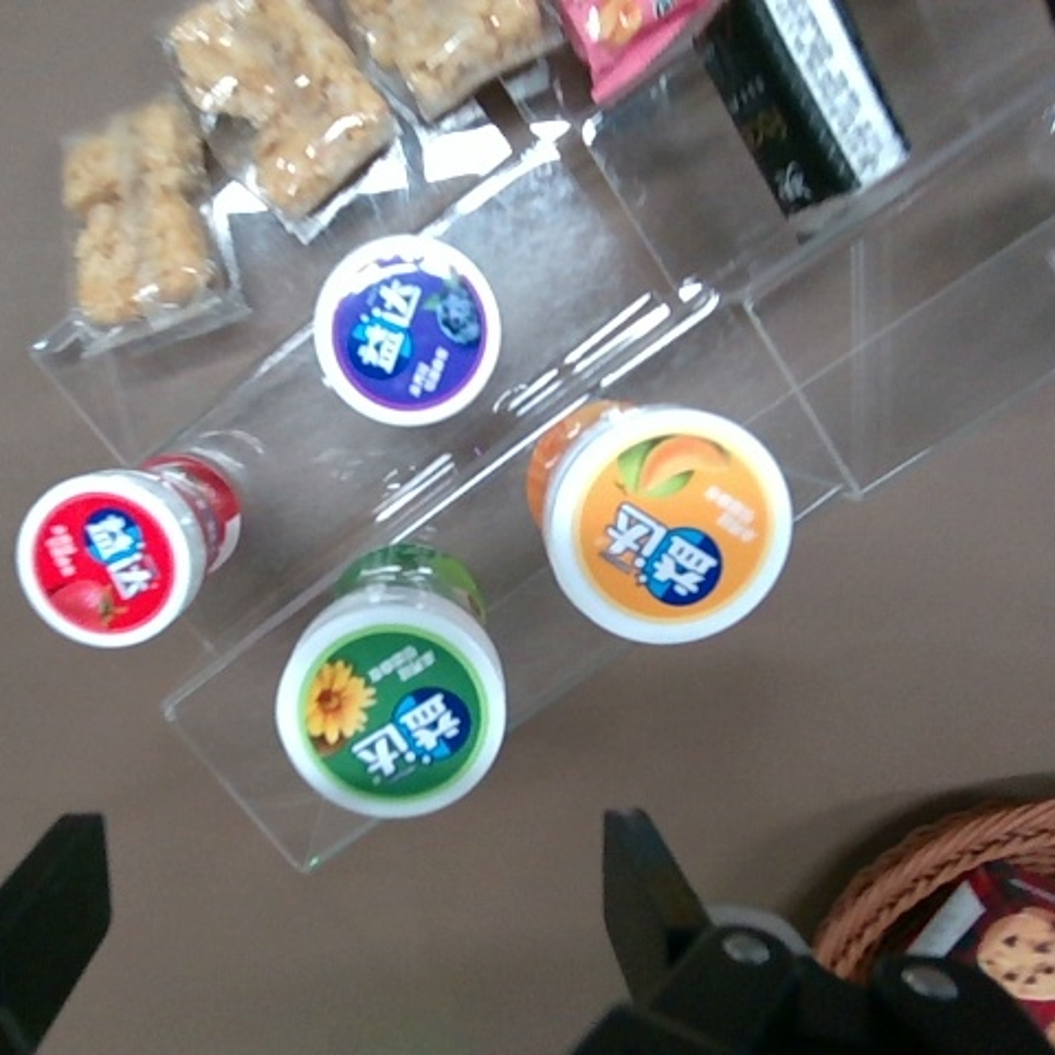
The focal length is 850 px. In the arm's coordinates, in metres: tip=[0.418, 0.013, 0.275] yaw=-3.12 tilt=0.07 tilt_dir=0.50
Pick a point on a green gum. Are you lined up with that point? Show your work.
Green gum: pixel (390, 704)
Spot straight below the gripper: (389, 718)
Error right in the image ≈ 0.000 m
Error up in the image ≈ 0.003 m
Image right, in the arm's axes = (cos(yaw), sin(yaw)) = (cos(-3.12), sin(-3.12)) = (-1.000, -0.022)
Image up, in the arm's axes = (-sin(yaw), cos(yaw)) = (0.022, -1.000)
Move = error right × image right + error up × image up = 0.000 × (-1.000, -0.022) + 0.003 × (0.022, -1.000) = (0.000, -0.003) m
Target = tip + move = (0.418, 0.013) + (0.000, -0.003) = (0.418, 0.010) m
Distance to move = √(0.000² + (-0.003)²) = 0.003 m
Lined up (within 0.02 m)? 0.003 < 0.02, so yes
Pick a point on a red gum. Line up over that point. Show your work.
Red gum: pixel (117, 552)
Spot straight below the gripper: (389, 718)
Error right in the image ≈ -0.089 m
Error up in the image ≈ 0.030 m
Image right, in the arm's axes = (cos(yaw), sin(yaw)) = (cos(-3.12), sin(-3.12)) = (-1.000, -0.022)
Image up, in the arm's axes = (-sin(yaw), cos(yaw)) = (0.022, -1.000)
Move = error right × image right + error up × image up = -0.089 × (-1.000, -0.022) + 0.030 × (0.022, -1.000) = (0.090, -0.028) m
Target = tip + move = (0.418, 0.013) + (0.090, -0.028) = (0.508, -0.015) m
Distance to move = √(0.090² + (-0.028)²) = 0.094 m
Lined up before moving (within 0.02 m)? 0.094 ≥ 0.02, so no
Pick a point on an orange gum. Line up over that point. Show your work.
Orange gum: pixel (669, 522)
Spot straight below the gripper: (389, 718)
Error right in the image ≈ 0.065 m
Error up in the image ≈ 0.047 m
Image right, in the arm's axes = (cos(yaw), sin(yaw)) = (cos(-3.12), sin(-3.12)) = (-1.000, -0.022)
Image up, in the arm's axes = (-sin(yaw), cos(yaw)) = (0.022, -1.000)
Move = error right × image right + error up × image up = 0.065 × (-1.000, -0.022) + 0.047 × (0.022, -1.000) = (-0.064, -0.048) m
Target = tip + move = (0.418, 0.013) + (-0.064, -0.048) = (0.354, -0.035) m
Distance to move = √((-0.064)² + (-0.048)²) = 0.080 m
Lined up before moving (within 0.02 m)? 0.080 ≥ 0.02, so no
